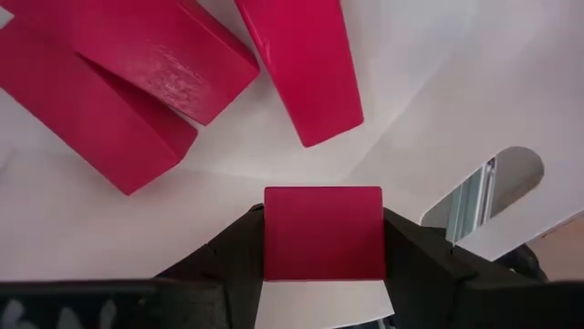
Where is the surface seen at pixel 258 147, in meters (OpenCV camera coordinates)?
(-0.016, -0.009, 0.134)

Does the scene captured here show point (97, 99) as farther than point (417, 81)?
No

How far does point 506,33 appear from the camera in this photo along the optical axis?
0.108 meters

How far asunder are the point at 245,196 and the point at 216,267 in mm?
78

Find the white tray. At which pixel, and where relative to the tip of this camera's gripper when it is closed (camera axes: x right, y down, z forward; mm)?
(438,100), offset (55, -49, 23)

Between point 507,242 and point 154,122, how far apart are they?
0.440 feet

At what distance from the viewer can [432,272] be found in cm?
6.7

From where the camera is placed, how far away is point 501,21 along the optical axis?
0.358ft

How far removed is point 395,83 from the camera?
0.439 ft

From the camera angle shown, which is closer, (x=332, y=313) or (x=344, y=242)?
(x=344, y=242)

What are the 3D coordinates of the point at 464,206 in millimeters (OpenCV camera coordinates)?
(122, 29, 211)

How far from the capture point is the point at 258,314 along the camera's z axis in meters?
0.116

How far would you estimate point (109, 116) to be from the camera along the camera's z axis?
3.40 inches

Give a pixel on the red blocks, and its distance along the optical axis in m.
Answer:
(182, 63), 0.083 m

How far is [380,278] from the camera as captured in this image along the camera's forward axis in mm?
88

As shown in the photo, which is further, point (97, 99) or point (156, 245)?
point (156, 245)

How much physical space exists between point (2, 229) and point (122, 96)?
5.4cm

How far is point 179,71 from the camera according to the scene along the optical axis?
84mm

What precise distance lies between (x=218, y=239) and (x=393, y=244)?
0.050m
